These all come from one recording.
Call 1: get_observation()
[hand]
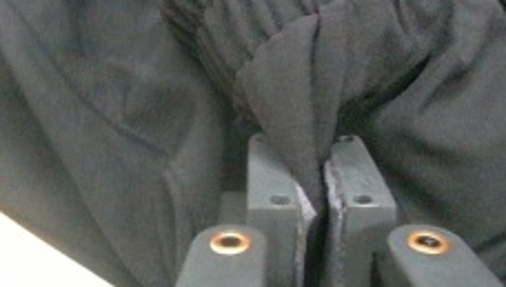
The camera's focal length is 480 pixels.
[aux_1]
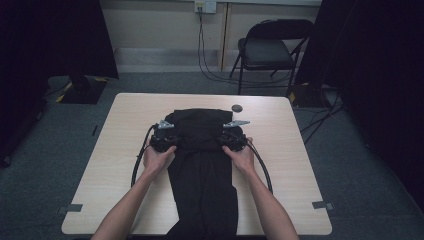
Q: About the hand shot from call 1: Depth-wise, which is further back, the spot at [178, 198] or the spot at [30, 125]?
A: The spot at [30, 125].
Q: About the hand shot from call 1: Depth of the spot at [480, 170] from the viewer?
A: Around 10.4cm.
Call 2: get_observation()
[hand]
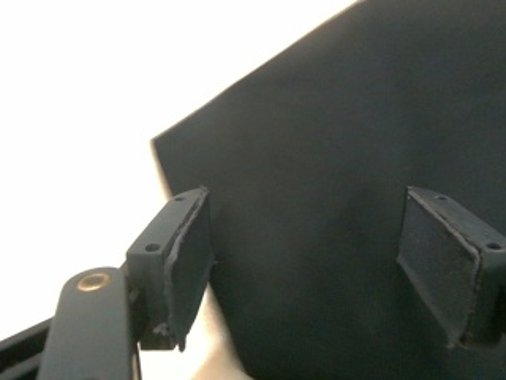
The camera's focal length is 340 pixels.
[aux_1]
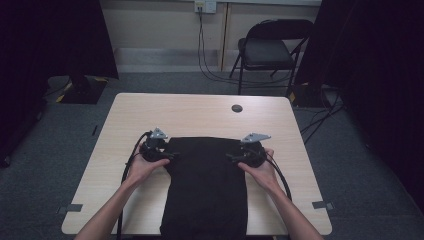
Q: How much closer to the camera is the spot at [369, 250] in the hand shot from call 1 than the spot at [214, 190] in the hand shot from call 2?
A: 6.2cm.
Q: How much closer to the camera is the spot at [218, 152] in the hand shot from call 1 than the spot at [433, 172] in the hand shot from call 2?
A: 4.3cm.
